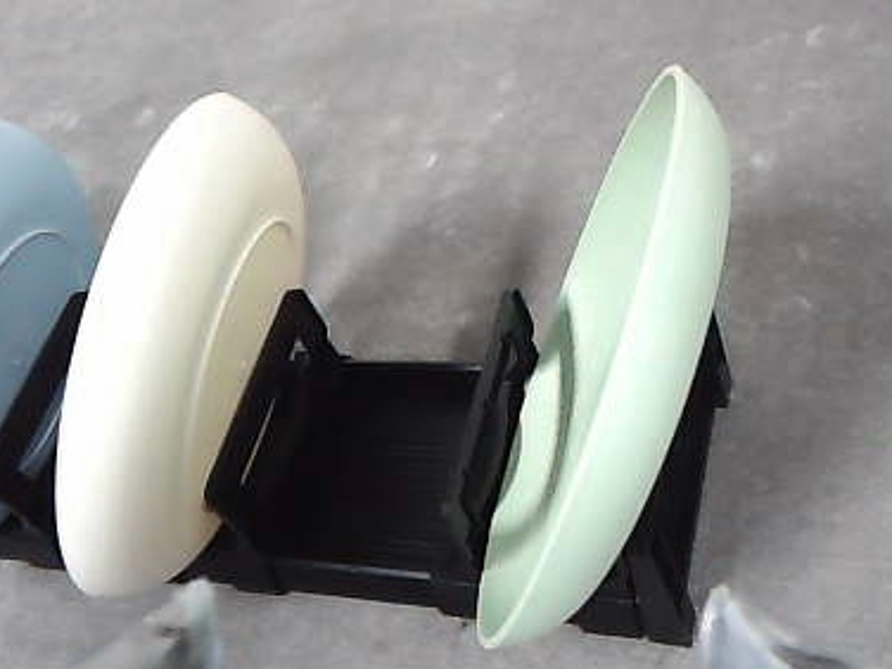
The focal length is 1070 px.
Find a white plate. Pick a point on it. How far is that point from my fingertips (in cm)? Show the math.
Where the fingertips would meet: at (463, 620), depth ≈ 13.4 cm
White plate: at (200, 262), depth ≈ 34.6 cm
Forward = object depth - fingertip depth = 34.6 - 13.4 = 21.2 cm
Right of the fingertips ≈ -8.5 cm
Down from the fingertips ≈ -7.5 cm
Straight-line distance = √(forward² + right² + down²) = √(21.2² + (-8.5)² + (-7.5)²) = 24.0 cm
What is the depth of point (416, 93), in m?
0.628
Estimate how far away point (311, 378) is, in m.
0.491
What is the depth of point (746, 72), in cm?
54.6
